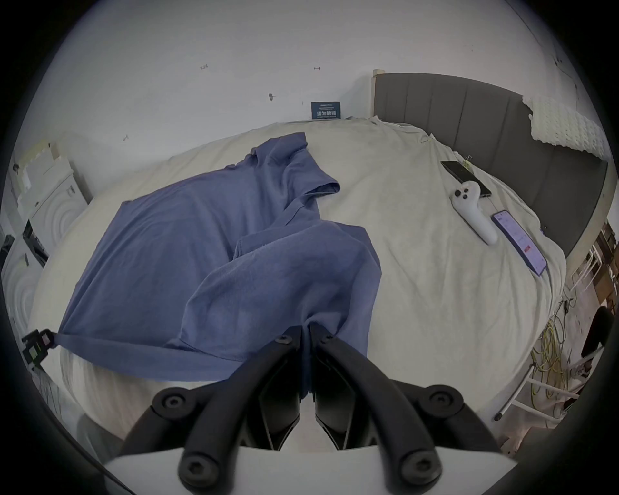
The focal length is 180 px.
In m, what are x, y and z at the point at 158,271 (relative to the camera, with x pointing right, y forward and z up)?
(-0.228, 0.213, -0.036)

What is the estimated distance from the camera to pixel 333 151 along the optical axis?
1.452ft

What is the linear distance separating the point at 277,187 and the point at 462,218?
34.4cm

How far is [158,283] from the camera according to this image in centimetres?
20.2

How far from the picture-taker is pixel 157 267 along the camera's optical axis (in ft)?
0.710

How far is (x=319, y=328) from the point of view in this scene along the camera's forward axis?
0.100m

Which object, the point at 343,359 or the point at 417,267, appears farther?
the point at 417,267

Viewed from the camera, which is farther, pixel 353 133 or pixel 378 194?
pixel 353 133

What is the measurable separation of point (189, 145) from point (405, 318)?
1255 millimetres

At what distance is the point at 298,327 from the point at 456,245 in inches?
10.32

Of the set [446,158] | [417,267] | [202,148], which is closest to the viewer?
[417,267]

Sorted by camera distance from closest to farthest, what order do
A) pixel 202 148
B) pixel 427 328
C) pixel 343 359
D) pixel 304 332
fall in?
pixel 343 359 < pixel 304 332 < pixel 427 328 < pixel 202 148

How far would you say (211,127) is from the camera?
2.626 ft

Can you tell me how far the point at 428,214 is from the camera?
0.263m

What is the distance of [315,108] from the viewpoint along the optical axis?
0.866 m

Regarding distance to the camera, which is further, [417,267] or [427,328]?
[417,267]

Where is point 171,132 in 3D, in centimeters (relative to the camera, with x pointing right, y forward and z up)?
(-81.7, 73.2, 68.1)

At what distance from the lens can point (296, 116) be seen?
88.4cm

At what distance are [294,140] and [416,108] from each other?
584 millimetres

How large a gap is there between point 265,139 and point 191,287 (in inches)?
24.50

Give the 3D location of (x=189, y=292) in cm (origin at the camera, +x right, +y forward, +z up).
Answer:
(-15.3, 19.6, -5.7)

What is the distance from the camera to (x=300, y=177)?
0.310m

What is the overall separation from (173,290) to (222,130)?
102.3 centimetres
